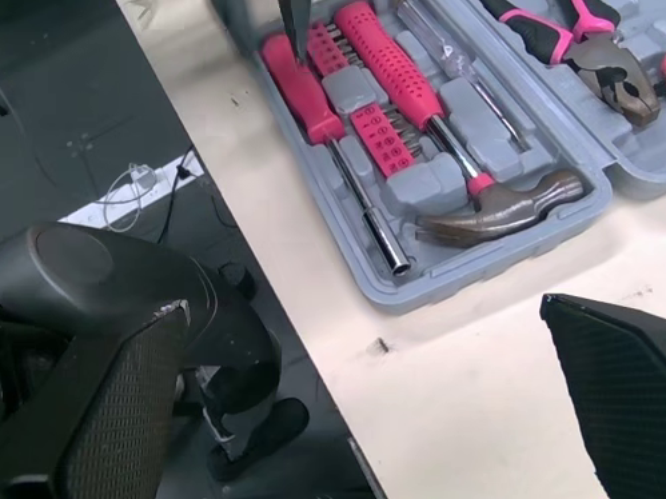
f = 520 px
(1) What distance is the pink-handled hammer at <474, 192> from the camera at?
Solution: 9.8 in
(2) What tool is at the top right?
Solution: Pliers
(3) So how far is the point at <299, 86> from the pink-handled hammer at <474, 192>?
Solution: 4.5 in
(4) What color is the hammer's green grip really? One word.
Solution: Pink
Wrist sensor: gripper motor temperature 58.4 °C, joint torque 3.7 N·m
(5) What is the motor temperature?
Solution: 58.4 °C
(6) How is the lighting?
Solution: The tabletop is brightly lit, while the floor area at left is much darker.
